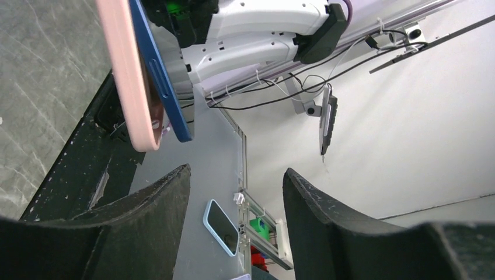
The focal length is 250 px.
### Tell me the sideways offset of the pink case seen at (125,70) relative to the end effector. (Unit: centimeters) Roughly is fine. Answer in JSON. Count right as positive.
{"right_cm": -5}

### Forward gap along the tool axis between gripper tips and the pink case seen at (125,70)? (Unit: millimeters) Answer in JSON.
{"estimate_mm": 13}

